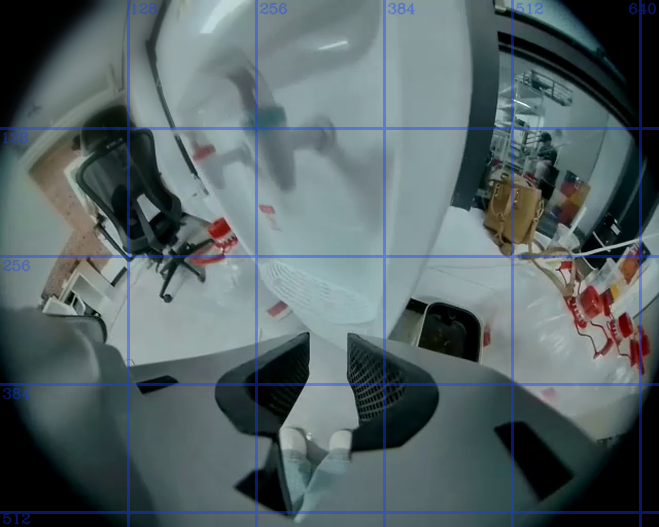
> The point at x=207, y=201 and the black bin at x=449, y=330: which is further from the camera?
the point at x=207, y=201
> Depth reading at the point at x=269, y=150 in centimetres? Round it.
13 cm
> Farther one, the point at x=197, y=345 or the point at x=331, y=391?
the point at x=197, y=345
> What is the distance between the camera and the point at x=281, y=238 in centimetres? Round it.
24 cm
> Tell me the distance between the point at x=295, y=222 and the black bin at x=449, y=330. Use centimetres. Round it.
57 cm
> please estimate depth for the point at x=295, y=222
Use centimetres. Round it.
19 cm
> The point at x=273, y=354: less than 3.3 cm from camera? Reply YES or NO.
NO
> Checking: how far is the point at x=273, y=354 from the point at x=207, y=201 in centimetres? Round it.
153 cm
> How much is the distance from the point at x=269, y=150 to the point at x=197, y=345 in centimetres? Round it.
102 cm
